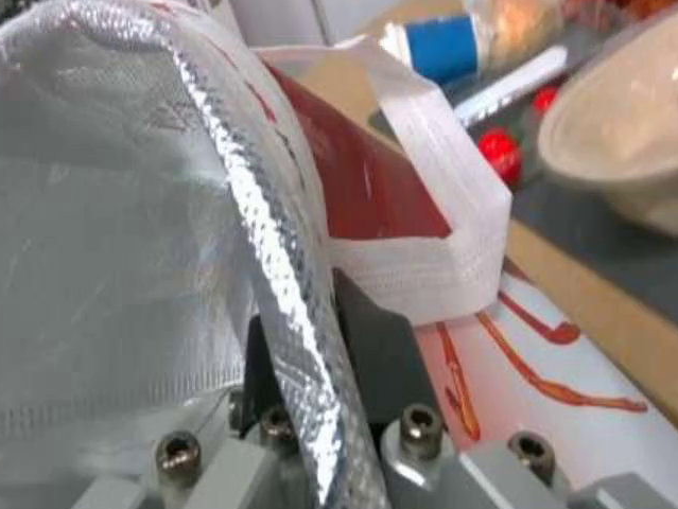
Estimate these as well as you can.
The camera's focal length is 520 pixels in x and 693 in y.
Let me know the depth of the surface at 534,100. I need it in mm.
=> 551 mm.
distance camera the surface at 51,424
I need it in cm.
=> 20.2 cm.
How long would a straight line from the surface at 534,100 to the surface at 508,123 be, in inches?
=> 1.3 in.
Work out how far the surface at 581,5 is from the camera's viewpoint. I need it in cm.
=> 60.5 cm.
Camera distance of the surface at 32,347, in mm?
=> 197 mm.
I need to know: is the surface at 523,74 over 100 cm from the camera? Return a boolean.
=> False
